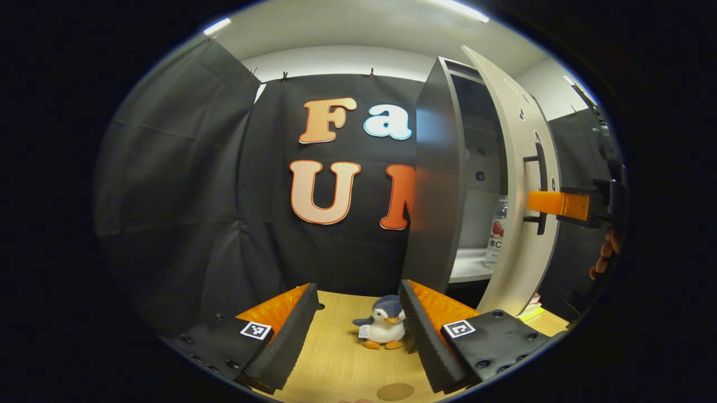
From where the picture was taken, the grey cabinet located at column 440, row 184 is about three hundred seventy-nine millimetres away.
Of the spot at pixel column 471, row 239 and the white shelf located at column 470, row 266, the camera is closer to the white shelf located at column 470, row 266.
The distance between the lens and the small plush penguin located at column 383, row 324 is three hundred seventy-four millimetres.
